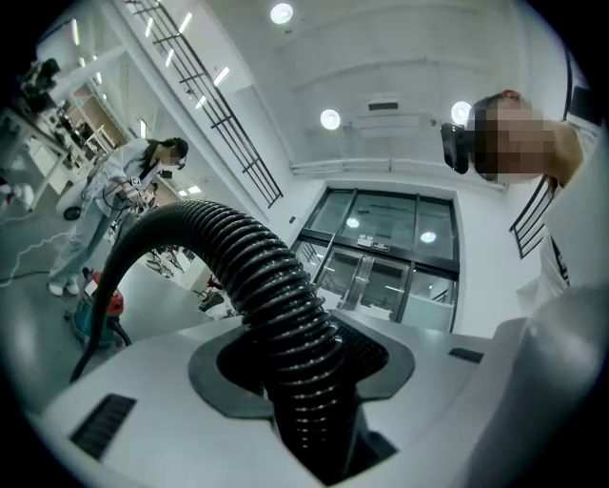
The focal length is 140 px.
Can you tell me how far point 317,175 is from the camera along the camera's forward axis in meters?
4.52

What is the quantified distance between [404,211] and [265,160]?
3.97 metres

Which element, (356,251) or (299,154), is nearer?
(356,251)

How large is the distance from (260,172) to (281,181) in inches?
34.66

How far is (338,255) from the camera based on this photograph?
301.0 centimetres

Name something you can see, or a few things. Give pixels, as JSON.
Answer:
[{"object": "ribbed black vacuum hose", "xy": [262, 272]}]

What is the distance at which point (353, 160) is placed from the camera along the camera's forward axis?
3.59m

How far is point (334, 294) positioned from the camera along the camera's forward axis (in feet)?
8.48

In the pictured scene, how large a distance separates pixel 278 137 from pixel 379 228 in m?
3.96

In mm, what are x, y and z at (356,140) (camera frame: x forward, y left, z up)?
(3353, -1477, 2762)

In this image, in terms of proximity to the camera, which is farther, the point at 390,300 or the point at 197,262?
the point at 197,262

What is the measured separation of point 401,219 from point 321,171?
107.78 inches

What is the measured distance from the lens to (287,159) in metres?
4.50

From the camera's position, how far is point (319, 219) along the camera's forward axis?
3.98m

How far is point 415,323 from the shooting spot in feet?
5.88

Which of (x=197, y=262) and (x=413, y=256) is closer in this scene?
(x=413, y=256)

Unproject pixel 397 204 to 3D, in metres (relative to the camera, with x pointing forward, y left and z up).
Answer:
(3.281, -2.451, 0.951)

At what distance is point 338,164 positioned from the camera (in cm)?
391.9
